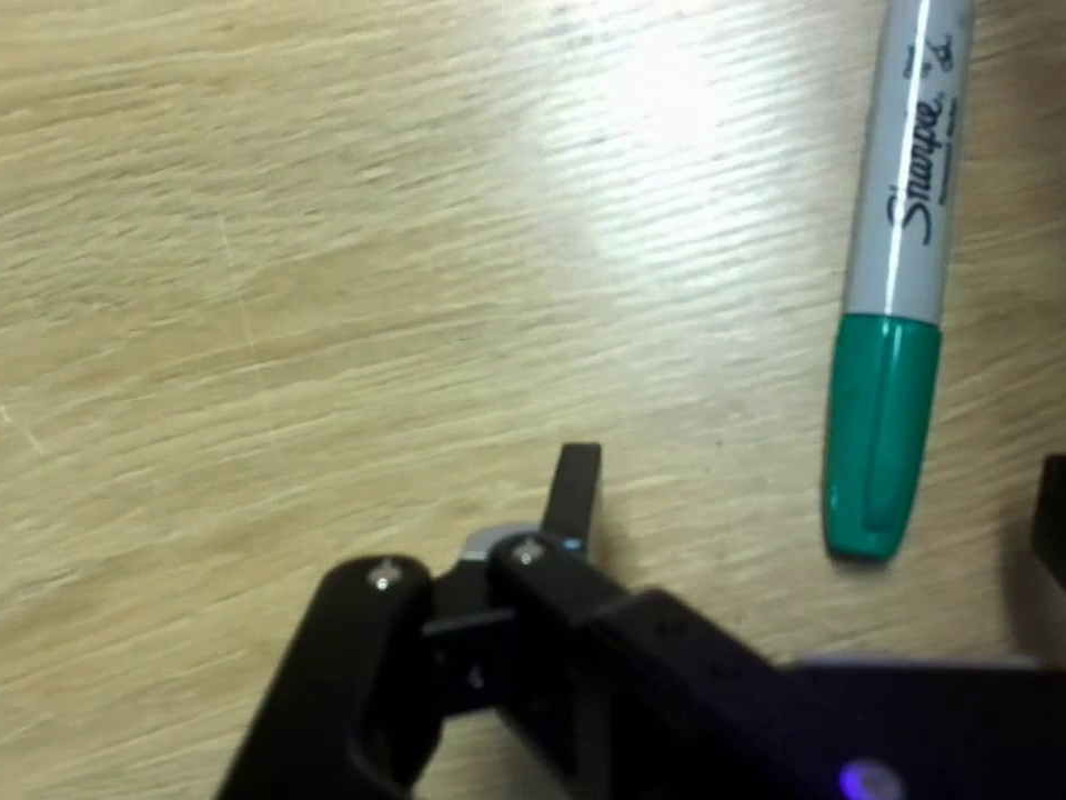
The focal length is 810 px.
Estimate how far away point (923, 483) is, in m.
0.186
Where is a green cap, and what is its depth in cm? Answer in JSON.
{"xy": [888, 346], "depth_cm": 17.5}
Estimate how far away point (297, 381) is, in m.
0.196
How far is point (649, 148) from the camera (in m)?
0.194
